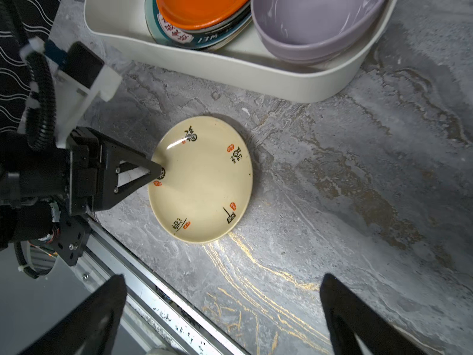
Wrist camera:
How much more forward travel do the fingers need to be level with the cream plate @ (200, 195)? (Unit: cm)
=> 16.4
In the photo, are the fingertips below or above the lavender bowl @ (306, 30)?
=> Below.
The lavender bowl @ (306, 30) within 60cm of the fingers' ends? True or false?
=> True.
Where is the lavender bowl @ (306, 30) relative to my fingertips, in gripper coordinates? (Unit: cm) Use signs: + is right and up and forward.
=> 9.7, 12.0, 20.1
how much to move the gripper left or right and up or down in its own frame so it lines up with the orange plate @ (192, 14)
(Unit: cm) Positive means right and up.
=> -3.4, 14.1
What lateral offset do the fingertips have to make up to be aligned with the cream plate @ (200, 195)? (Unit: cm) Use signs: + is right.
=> -2.8
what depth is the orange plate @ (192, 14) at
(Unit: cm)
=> 24.8
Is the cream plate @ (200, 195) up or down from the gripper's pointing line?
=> down
